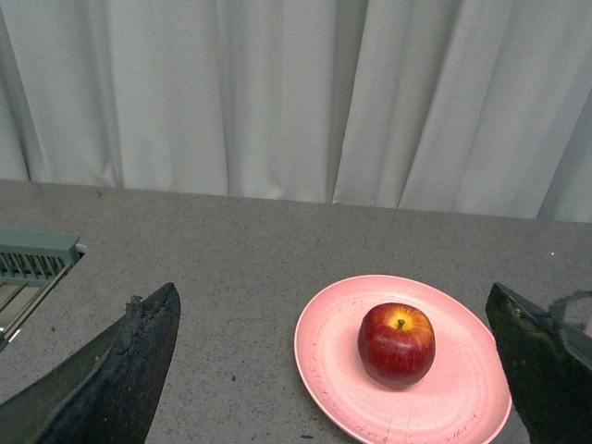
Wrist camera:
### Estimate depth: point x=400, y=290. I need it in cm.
48.7 cm

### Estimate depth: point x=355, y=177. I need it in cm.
67.7 cm

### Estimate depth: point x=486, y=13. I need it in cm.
51.7 cm

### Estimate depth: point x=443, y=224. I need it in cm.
67.8 cm

